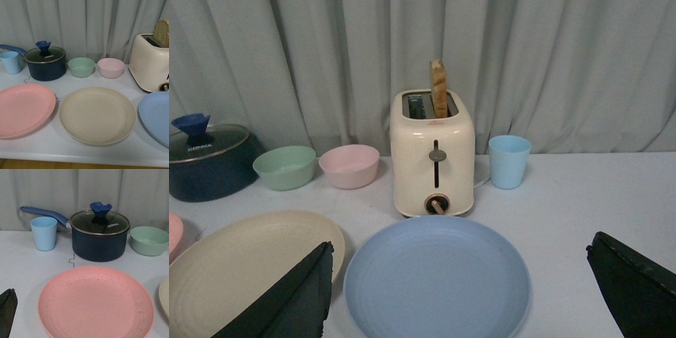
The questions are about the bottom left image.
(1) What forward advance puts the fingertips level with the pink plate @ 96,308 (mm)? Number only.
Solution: 233
